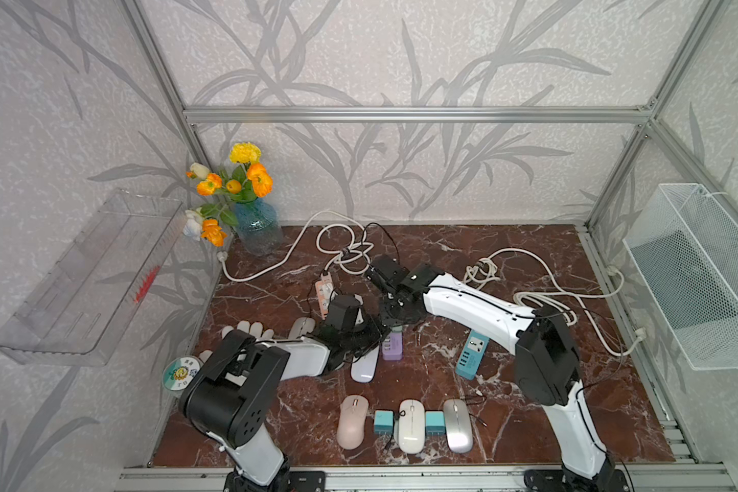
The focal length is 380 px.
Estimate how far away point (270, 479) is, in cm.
63.2
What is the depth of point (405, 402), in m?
0.86
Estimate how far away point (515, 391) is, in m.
0.89
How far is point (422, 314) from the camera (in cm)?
67.2
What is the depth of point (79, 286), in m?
0.68
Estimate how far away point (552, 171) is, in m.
1.13
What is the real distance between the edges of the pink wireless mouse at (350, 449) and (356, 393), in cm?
11.2
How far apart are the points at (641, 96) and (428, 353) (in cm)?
83.8
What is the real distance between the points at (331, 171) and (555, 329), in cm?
80.2
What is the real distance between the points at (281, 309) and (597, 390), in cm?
82.5
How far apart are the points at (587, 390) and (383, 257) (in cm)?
59.3
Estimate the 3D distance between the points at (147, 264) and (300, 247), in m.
0.53
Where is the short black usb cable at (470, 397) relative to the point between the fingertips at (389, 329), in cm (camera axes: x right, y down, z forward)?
19.0, 14.4, -7.1
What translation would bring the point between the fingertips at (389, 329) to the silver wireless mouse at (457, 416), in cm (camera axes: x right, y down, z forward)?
15.2, 16.8, -11.8
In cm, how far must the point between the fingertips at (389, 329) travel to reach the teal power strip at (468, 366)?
20.9
